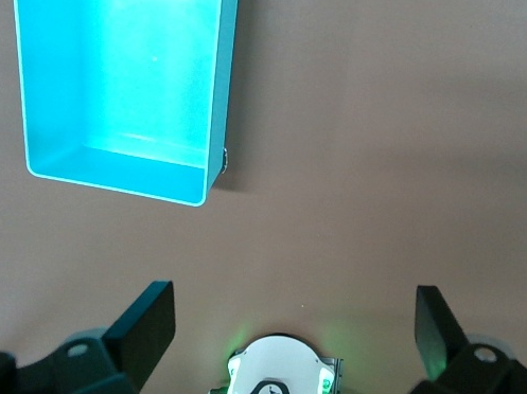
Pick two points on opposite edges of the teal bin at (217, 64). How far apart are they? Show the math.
Physical size ≈ 25.7 cm
Edges: (17, 46), (231, 63)
Size in pixels = √((231 - 17)² + (63 - 46)²) = 215 px
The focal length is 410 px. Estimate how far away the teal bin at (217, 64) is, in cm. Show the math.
Depth = focal length × physical size / size in pixels = 410 × 25.7 / 215 = 49.0 cm
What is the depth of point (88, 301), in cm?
71.8
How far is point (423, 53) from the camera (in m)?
0.55
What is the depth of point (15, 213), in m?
0.67
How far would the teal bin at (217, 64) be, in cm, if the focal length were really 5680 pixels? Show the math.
Depth = focal length × physical size / size in pixels = 5680 × 25.7 / 215 = 679.0 cm
